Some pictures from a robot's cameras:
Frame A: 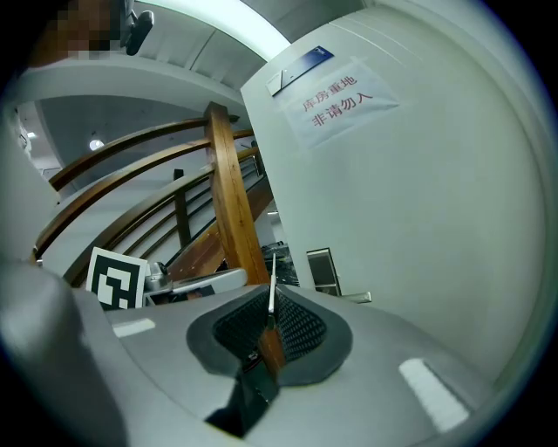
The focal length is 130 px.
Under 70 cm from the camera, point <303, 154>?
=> yes
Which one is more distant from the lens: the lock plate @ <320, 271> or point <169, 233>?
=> point <169, 233>
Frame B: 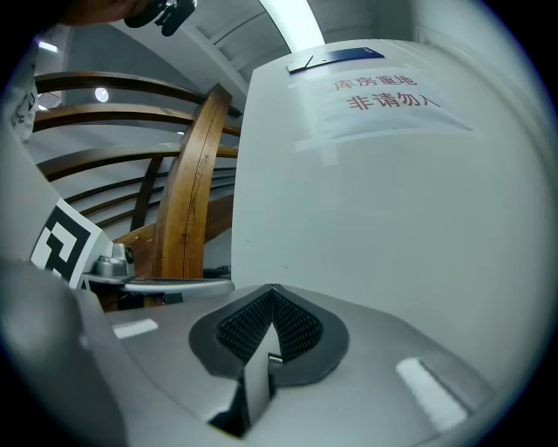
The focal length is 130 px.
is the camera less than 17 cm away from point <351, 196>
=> yes
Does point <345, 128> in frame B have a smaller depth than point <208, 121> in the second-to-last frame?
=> yes
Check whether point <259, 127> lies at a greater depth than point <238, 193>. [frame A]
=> no
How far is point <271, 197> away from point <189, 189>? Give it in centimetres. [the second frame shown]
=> 41.7
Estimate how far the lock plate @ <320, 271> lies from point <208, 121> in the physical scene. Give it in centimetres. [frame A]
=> 113.6
